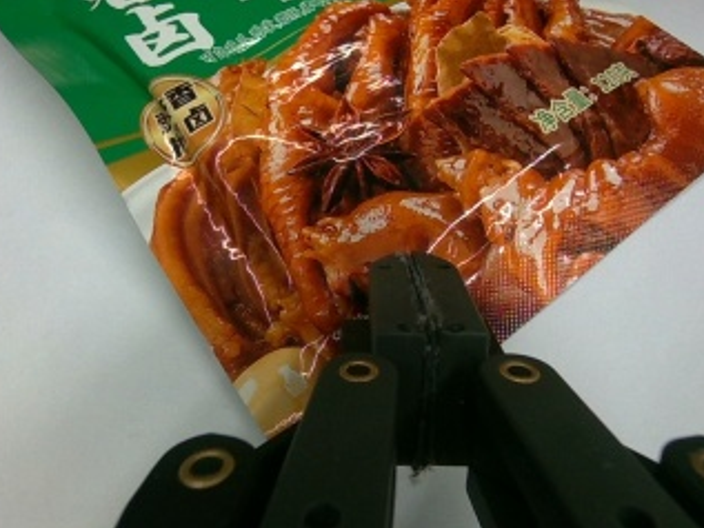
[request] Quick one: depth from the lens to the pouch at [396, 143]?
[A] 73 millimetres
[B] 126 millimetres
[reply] B
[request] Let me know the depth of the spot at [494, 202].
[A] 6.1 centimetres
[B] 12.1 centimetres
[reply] B
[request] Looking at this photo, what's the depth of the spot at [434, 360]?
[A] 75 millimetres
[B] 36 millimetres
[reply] A
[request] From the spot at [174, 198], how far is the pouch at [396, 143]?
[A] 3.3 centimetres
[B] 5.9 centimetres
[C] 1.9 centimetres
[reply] B
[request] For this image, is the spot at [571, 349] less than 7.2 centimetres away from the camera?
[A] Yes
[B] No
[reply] B
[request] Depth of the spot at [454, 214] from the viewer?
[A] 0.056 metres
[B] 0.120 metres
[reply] B
